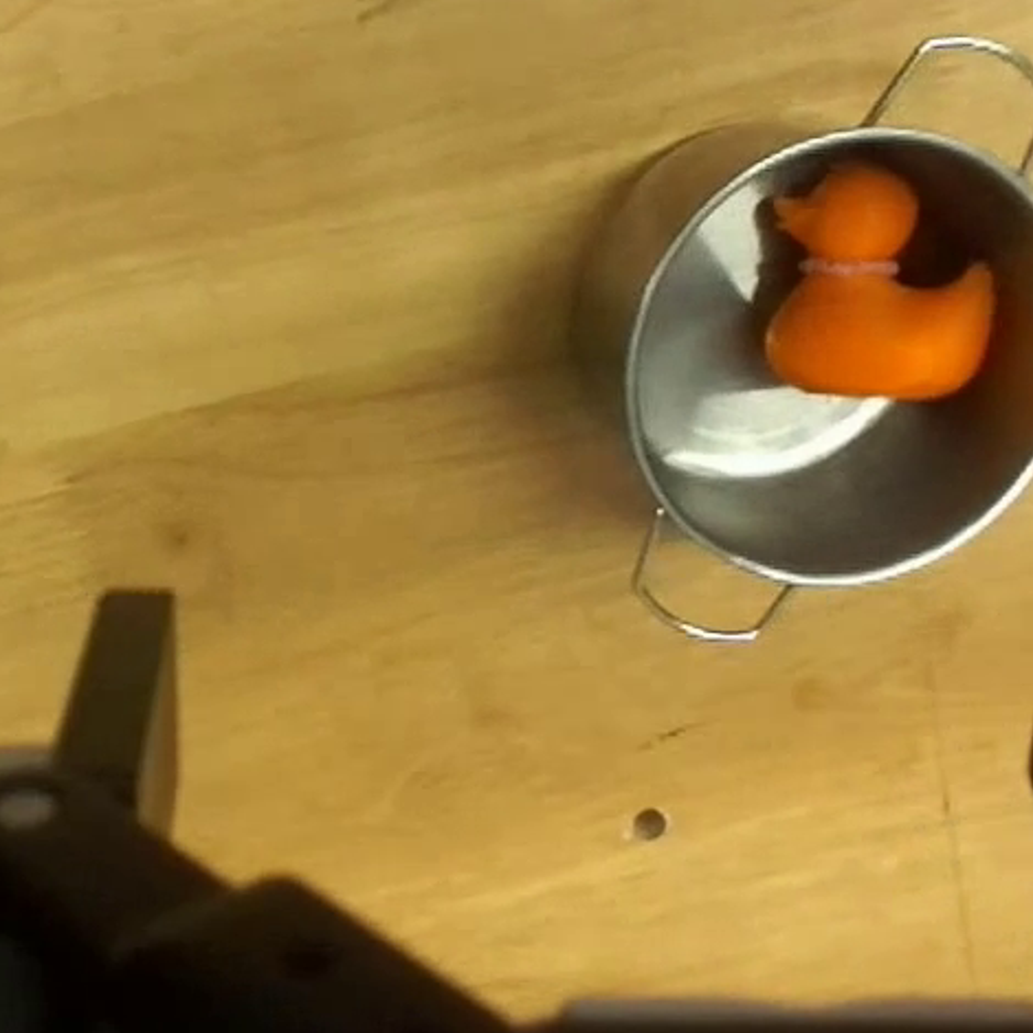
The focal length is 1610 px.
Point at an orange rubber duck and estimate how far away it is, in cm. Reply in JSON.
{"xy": [871, 337], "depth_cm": 35.9}
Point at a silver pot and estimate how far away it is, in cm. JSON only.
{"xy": [831, 491], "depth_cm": 38.1}
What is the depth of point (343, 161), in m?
0.38
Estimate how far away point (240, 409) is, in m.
0.40
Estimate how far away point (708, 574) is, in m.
0.41
